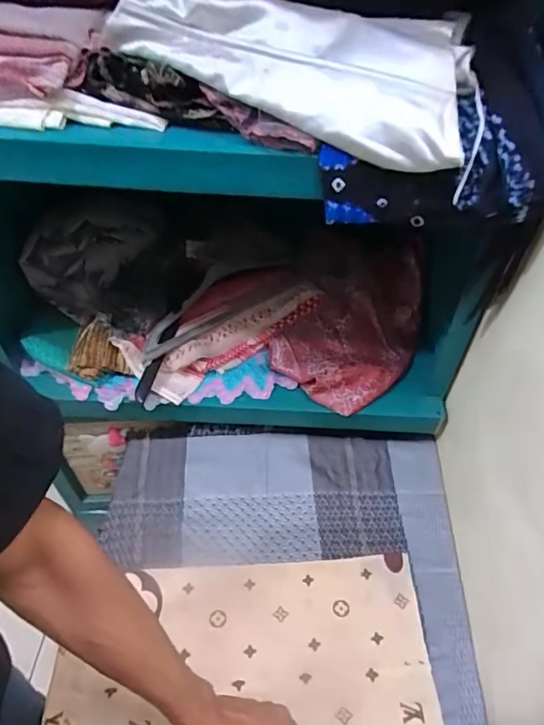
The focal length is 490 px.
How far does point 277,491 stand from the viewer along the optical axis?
0.75 metres

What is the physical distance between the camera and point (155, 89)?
0.46m

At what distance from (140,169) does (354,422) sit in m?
0.47

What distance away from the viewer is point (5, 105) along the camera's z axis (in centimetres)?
45.5

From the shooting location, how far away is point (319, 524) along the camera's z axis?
0.72 meters

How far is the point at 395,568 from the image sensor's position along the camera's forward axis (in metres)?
0.66

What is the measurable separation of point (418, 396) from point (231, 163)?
1.541 feet

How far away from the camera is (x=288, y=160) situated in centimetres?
44.9

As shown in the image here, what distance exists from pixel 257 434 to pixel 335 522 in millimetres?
193

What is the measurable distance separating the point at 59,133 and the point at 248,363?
0.42 meters

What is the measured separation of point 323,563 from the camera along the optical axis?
0.67 meters

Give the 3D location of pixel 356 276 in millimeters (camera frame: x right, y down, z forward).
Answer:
(141, -143, 809)

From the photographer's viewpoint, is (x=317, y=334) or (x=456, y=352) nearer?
(x=456, y=352)

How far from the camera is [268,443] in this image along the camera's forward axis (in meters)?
0.81

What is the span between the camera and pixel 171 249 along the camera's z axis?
0.88 m

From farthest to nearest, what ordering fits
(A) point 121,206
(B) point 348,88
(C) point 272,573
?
(A) point 121,206
(C) point 272,573
(B) point 348,88

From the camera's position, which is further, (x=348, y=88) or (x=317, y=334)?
(x=317, y=334)

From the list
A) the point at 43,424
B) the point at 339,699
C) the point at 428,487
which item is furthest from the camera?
the point at 428,487

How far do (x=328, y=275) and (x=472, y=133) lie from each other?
0.42m

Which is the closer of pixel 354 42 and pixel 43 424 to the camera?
pixel 43 424

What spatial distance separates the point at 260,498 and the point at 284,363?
0.21 m

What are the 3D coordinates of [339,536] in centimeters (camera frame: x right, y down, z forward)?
(9.7, 25.0, 70.2)

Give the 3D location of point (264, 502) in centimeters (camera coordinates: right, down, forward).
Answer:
(-1.1, 21.1, 73.9)
